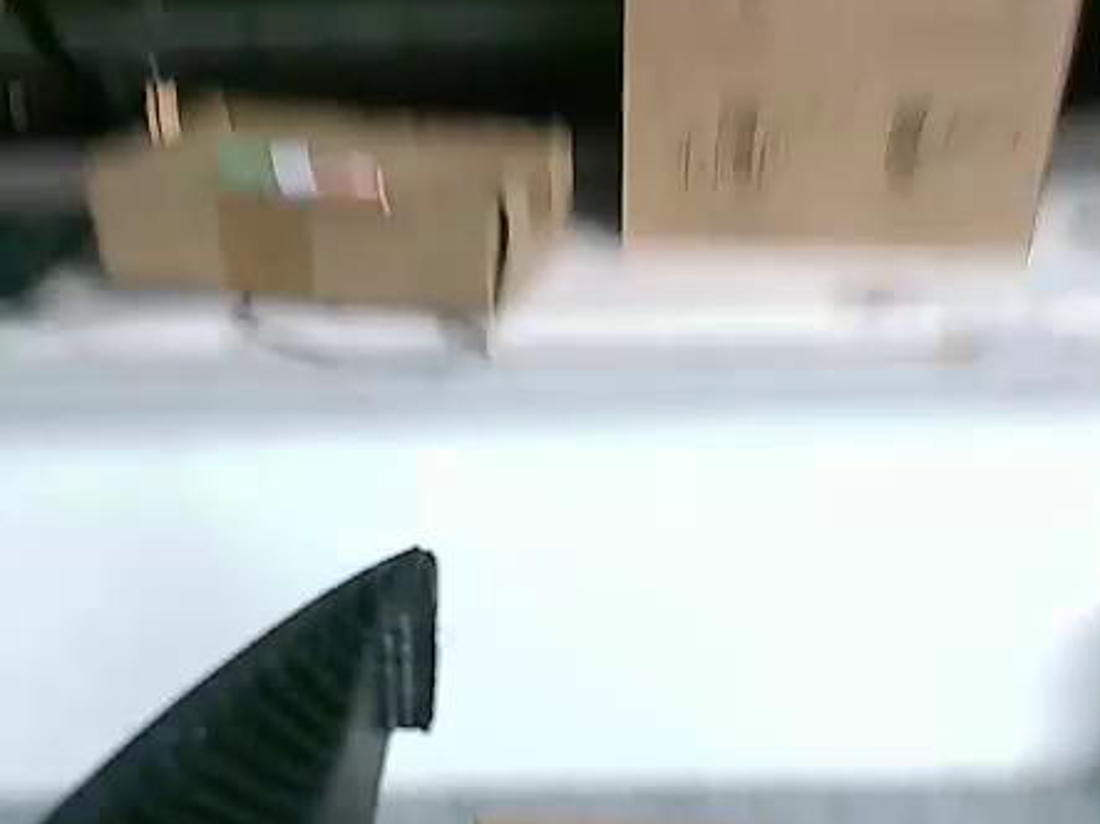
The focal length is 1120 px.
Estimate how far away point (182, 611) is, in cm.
56.0
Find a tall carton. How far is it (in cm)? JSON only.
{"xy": [857, 11], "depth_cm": 45.1}
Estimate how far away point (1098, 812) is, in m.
0.550
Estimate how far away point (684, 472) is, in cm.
52.7
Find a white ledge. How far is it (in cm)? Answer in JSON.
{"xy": [497, 594], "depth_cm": 55.5}
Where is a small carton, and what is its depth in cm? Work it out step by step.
Pixel: (324, 209)
Edges: (86, 184), (564, 222)
Span in pixels = √((564 - 86)² + (222 - 184)²) = 480 px
Physical span ≈ 20.2 cm
Depth = focal length · physical span / span in pixels = 1120 · 20.2 / 480 = 47.1 cm
